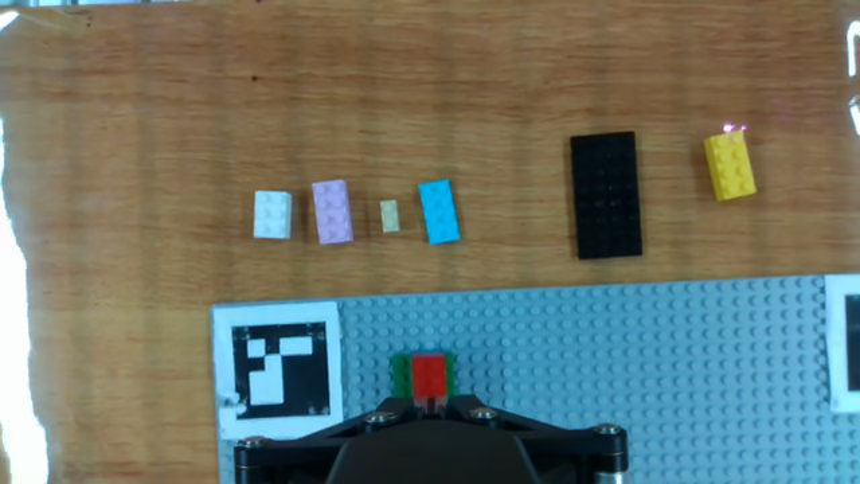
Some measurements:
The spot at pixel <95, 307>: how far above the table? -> It's 0.0 cm up.
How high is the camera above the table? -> It's 32.1 cm up.
